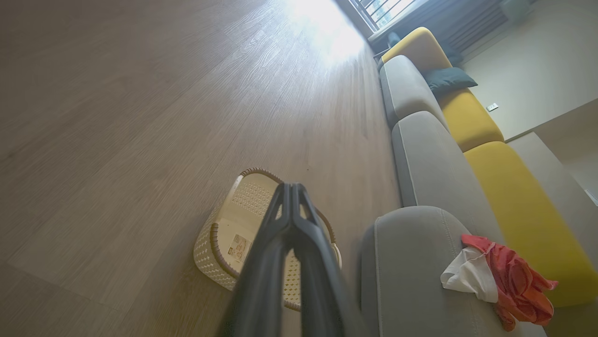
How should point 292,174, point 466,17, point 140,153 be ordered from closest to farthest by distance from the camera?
point 140,153, point 292,174, point 466,17

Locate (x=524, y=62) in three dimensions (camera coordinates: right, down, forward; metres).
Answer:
(2.560, -1.114, 2.424)

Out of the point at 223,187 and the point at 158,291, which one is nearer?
the point at 158,291

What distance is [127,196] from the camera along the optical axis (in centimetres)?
45.2

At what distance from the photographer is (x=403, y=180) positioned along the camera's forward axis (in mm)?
1438

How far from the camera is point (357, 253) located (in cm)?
86.8

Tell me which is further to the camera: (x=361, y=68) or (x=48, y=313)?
(x=361, y=68)

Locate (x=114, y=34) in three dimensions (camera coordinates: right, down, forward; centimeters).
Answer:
(-49.3, -34.3, 59.9)

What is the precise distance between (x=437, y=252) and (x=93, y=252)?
76.8 centimetres

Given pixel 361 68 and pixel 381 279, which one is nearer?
pixel 381 279

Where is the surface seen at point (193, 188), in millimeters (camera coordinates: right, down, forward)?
(-249, 66, 551)

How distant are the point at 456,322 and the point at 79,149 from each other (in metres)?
0.87

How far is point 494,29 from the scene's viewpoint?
10.120 ft

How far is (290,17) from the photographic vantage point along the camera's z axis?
160.1 cm

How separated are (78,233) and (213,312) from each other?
0.28 metres

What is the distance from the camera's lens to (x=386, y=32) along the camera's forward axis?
3.31 m

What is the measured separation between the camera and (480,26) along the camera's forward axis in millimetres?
3106

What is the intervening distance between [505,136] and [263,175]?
254.4 cm

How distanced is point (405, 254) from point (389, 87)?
1.97 m

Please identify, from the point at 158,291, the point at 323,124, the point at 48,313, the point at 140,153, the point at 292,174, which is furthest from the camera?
the point at 323,124

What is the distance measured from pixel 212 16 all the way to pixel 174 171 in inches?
29.88

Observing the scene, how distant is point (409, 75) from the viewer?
7.089ft

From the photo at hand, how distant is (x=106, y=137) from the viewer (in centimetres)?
47.5
